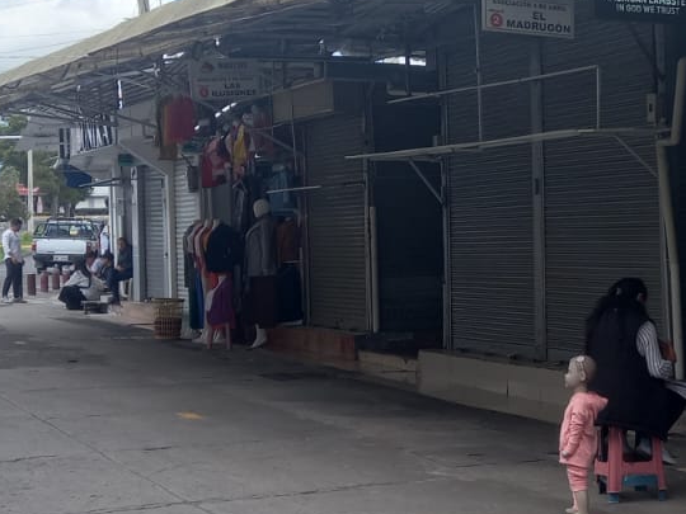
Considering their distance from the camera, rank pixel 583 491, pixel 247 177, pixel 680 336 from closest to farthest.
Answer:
pixel 583 491, pixel 680 336, pixel 247 177

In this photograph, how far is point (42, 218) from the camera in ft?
240

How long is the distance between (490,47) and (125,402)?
477 cm

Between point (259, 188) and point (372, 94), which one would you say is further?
point (259, 188)

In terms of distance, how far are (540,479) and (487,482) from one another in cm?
38

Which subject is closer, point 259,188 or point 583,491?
point 583,491

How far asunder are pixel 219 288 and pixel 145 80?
3.29 metres

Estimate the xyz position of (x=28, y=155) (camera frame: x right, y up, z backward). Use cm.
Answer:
(-1486, 494, -7116)

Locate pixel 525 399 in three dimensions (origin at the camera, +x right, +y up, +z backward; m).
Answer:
(1.64, -1.29, -12.58)

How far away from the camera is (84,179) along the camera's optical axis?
27216 mm

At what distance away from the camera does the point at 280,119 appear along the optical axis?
59.2 feet

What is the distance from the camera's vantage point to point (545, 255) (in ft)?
41.4

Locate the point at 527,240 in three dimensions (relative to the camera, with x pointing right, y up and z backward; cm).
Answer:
(172, 15, -1297)

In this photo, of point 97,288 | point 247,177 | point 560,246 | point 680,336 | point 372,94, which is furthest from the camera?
point 97,288

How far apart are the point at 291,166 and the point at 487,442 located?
8.58 m

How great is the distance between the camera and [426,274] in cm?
1646

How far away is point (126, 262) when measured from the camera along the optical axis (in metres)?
26.5

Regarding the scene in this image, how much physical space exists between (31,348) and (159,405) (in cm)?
643

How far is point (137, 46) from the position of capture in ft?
47.5

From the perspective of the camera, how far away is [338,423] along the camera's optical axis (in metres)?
11.7

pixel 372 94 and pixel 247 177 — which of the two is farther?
pixel 247 177

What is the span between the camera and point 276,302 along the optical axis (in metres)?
18.7

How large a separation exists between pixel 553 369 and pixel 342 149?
18.3 ft
